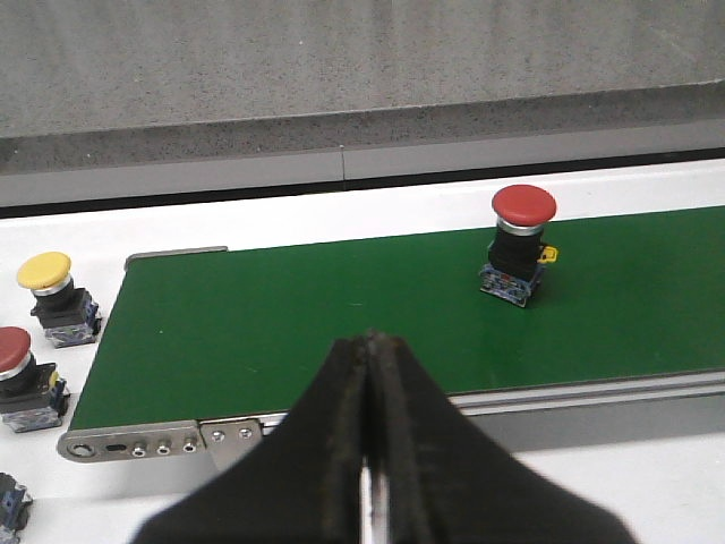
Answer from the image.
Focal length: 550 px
Operator: distance camera the spot at pixel column 212, row 460
[m] A rough figure will do.
Robot: 0.37 m
Operator: Which is nearer to the camera, would you say: the spot at pixel column 529, row 93 or the spot at pixel column 178, row 329?
Robot: the spot at pixel column 178, row 329
Operator: please estimate depth for the spot at pixel column 599, row 186
[m] A rough figure will do.
Robot: 0.59 m
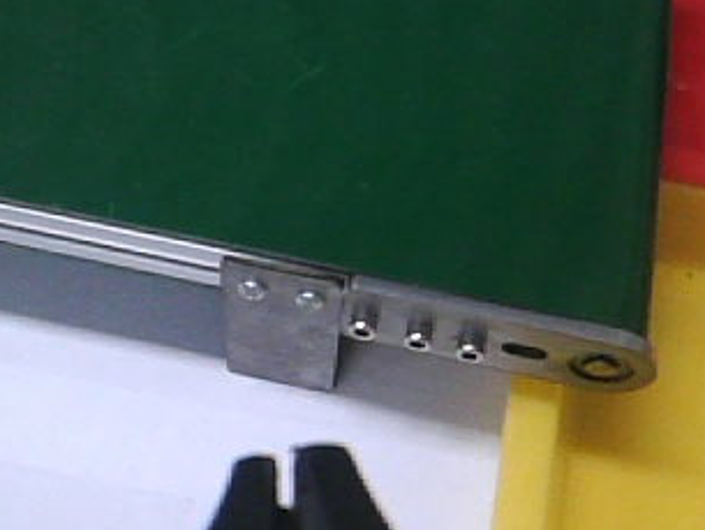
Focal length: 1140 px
Operator: distance camera the spot at pixel column 156, row 61
[m] A rough figure will do.
Robot: 0.32 m
Operator: Which is nearer to the camera, would you say: the spot at pixel column 634, row 447 or the spot at pixel column 188, row 209?
Robot: the spot at pixel column 188, row 209
Operator: please estimate depth for the spot at pixel column 119, row 417
[m] A rough figure will do.
Robot: 0.35 m
